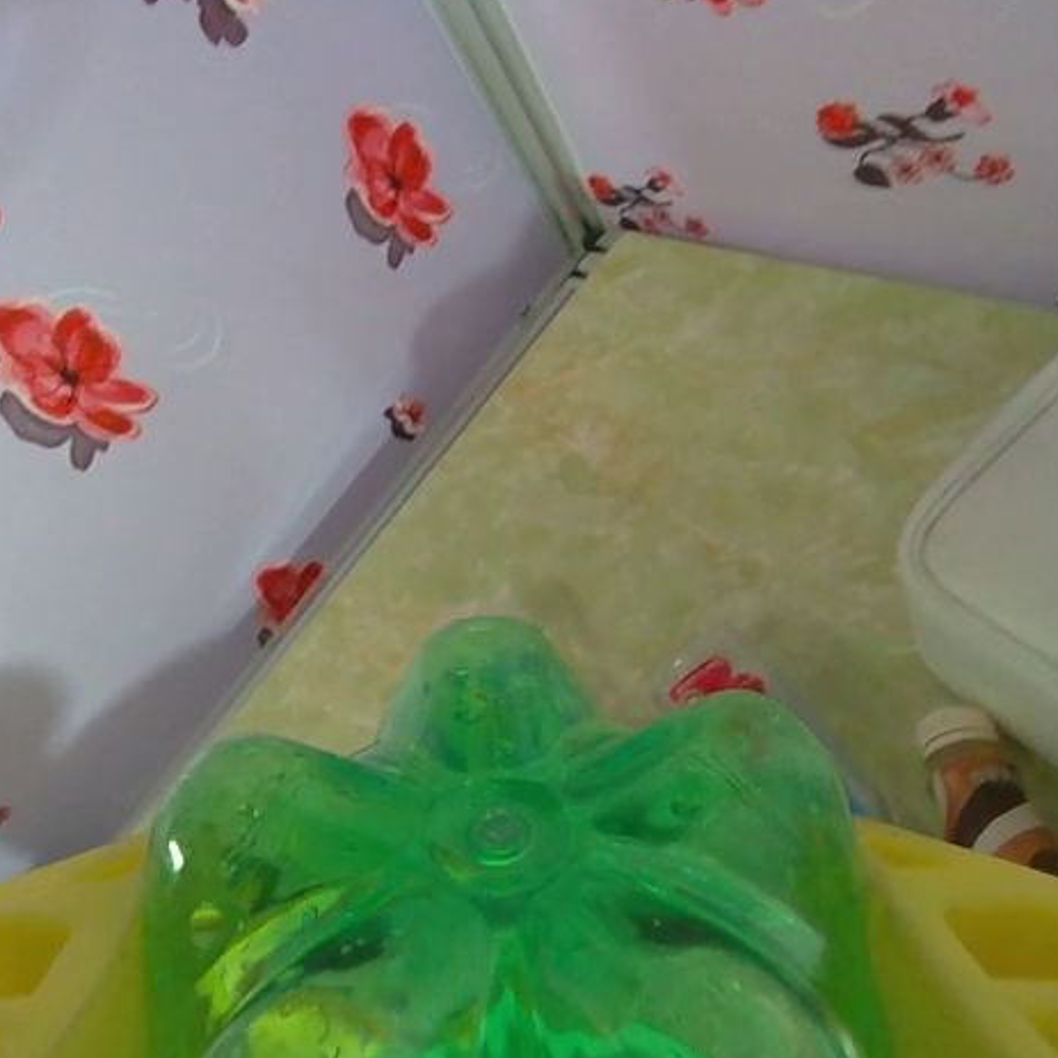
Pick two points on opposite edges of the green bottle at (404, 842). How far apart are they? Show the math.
True size ≈ 6.2 cm
Opposite edges: (151, 842), (855, 842)
Size in pixels = 855 - 151 = 704 px
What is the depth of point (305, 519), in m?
0.724
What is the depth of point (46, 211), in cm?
52.3
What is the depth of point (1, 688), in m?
0.604
